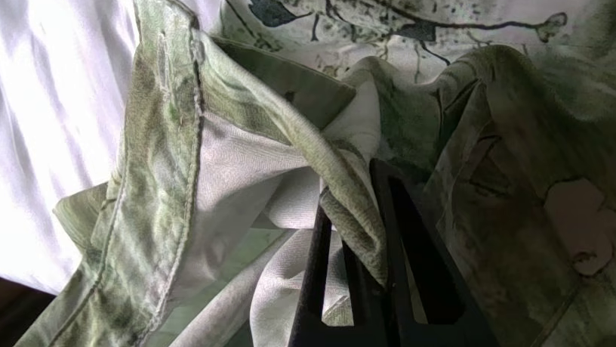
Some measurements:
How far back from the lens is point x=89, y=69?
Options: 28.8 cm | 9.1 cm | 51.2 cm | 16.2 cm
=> 28.8 cm
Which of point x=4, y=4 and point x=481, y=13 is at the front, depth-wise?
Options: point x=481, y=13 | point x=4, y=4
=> point x=481, y=13
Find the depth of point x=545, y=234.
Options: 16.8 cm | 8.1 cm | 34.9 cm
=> 16.8 cm
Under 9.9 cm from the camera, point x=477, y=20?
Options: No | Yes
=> No
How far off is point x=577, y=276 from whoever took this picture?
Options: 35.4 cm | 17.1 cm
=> 17.1 cm
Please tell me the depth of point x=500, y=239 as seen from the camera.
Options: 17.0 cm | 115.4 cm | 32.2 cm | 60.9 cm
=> 17.0 cm
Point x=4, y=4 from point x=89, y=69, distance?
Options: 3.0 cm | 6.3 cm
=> 6.3 cm
